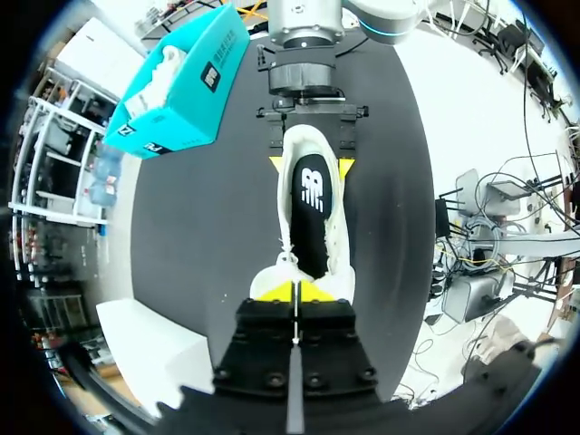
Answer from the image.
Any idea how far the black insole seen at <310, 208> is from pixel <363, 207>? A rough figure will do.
~9 centimeters
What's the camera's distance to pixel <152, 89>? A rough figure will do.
~21 centimeters
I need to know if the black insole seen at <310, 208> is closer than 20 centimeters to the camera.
no
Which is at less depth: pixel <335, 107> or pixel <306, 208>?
pixel <335, 107>
